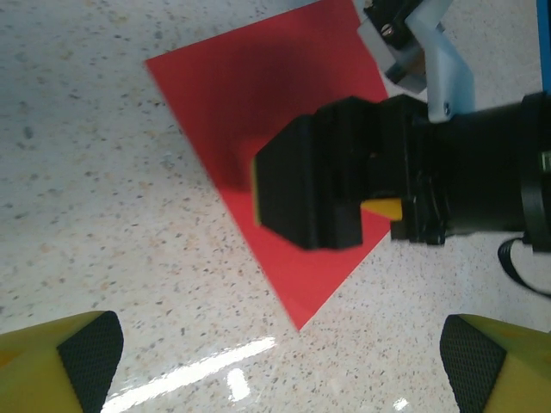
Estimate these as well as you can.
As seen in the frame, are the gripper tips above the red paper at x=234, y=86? No
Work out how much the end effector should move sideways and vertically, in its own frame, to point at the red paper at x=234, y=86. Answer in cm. Left by 3.0 cm, up by 4.4 cm
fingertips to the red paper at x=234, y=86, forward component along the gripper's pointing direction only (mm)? 157 mm
